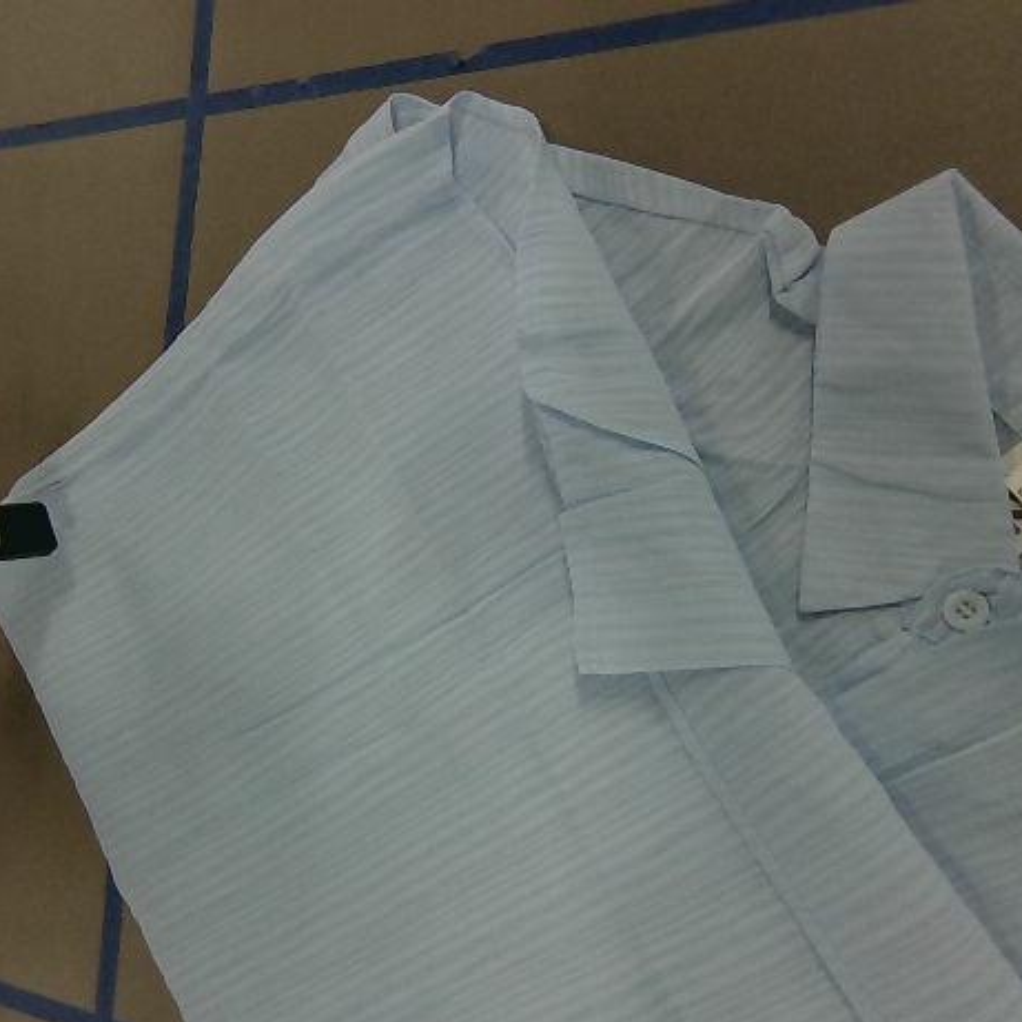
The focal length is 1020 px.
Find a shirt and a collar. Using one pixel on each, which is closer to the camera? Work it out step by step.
Shirt: pixel (522, 688), depth ≈ 35.7 cm
Collar: pixel (905, 460), depth ≈ 31.1 cm
Compare the depths: 31.1 < 35.7
Answer: collar
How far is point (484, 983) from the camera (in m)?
0.35
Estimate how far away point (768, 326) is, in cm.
33.3
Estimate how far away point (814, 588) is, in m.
0.32
